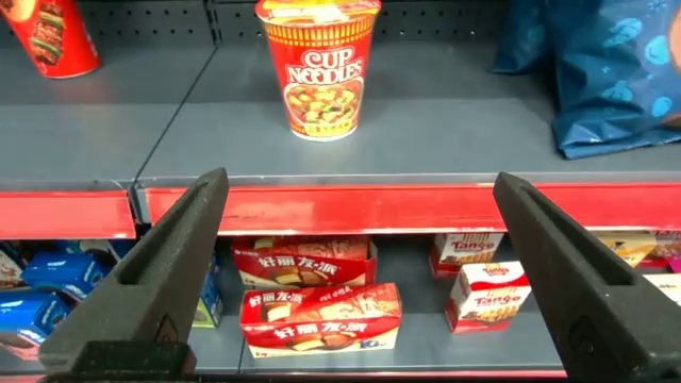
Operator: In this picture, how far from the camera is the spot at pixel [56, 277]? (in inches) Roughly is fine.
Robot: 21
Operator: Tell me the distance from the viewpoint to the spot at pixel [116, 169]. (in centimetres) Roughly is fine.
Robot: 28
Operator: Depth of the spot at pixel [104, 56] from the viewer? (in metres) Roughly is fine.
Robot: 0.46
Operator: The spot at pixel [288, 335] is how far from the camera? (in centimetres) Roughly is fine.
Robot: 51
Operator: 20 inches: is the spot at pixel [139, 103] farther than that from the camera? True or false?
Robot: false
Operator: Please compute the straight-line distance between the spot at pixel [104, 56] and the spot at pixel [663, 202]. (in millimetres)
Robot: 630
